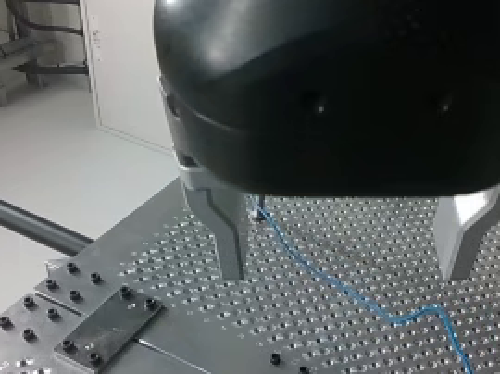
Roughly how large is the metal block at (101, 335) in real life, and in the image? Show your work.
Physical size ≈ 9.5 cm
Endpoints: (74, 363), (142, 295)
Size in pixels = √((142 − 74)² + (363 − 295)²) = 96 px
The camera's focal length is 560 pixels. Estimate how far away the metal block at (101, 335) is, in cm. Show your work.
Depth = focal length × physical size ÷ size in pixels = 560 × 9.5 ÷ 96 = 55.4 cm
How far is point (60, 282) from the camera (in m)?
0.58
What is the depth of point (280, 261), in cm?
65.0
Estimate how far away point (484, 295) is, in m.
0.65
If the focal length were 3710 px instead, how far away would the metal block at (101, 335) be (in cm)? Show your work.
Depth = focal length × physical size ÷ size in pixels = 3710 × 9.5 ÷ 96 = 367.1 cm
